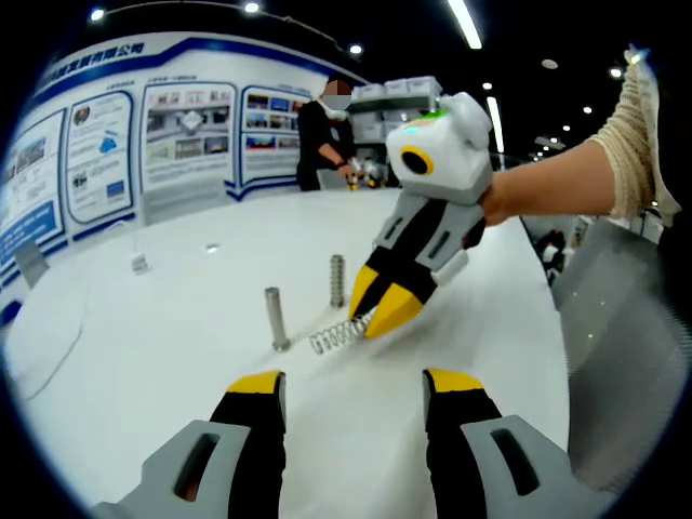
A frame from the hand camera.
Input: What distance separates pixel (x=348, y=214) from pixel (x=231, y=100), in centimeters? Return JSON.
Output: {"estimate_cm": 201.1}
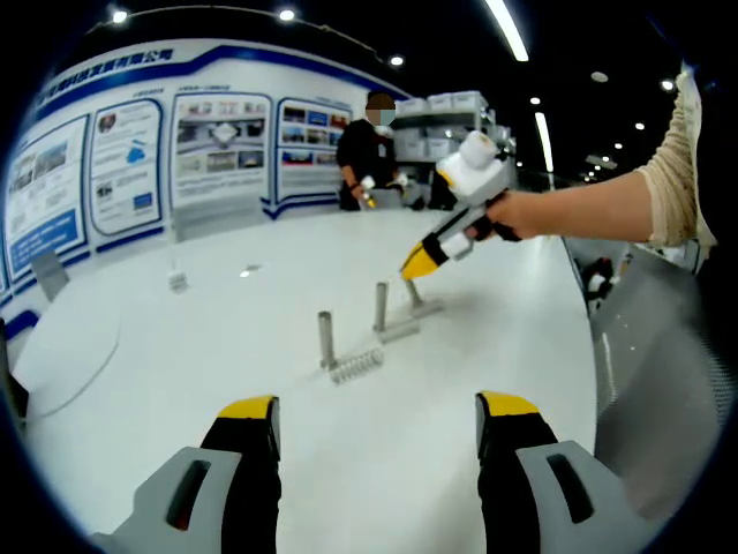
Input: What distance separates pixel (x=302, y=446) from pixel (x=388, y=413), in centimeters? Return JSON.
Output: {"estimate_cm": 7.2}
